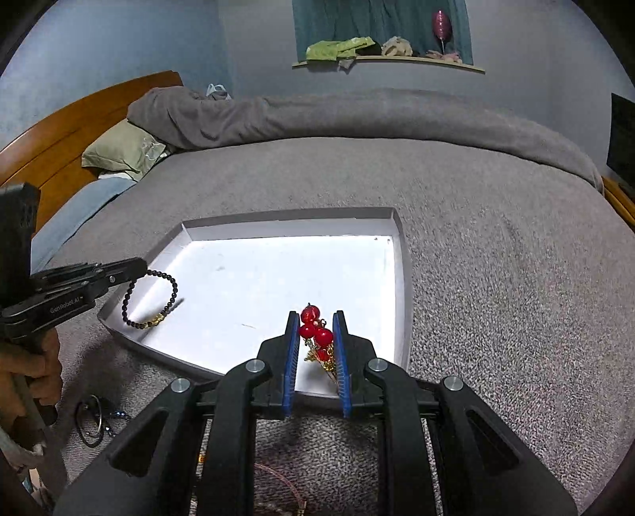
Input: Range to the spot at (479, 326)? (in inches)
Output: 6.2 inches.
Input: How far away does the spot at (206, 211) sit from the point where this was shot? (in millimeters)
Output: 401 millimeters.
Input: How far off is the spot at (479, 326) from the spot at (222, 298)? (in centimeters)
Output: 23.5 centimeters.
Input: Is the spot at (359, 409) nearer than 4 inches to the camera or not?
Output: Yep.
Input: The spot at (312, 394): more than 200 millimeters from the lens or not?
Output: Nope.
